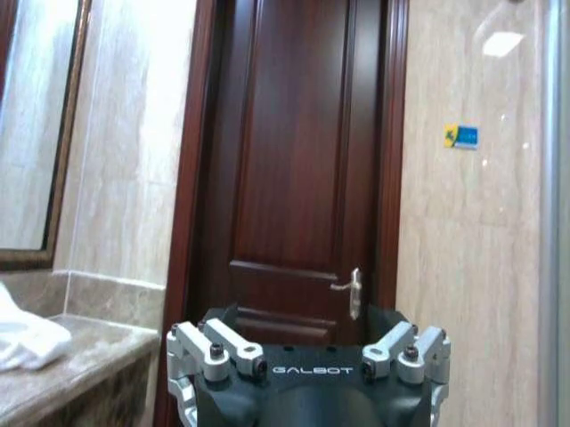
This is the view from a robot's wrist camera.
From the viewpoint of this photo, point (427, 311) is 100 centimeters away.
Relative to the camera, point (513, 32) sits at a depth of 110 centimeters.
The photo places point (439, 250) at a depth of 102 centimeters.
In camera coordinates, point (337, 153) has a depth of 116 centimeters.
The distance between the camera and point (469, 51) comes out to 110 centimeters.
